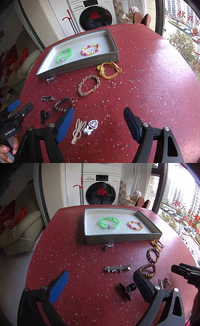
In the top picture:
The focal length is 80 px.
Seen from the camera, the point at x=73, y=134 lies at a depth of 13.3cm.
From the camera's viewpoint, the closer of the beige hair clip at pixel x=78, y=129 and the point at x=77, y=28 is the beige hair clip at pixel x=78, y=129.
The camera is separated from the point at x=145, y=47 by 24.7cm.
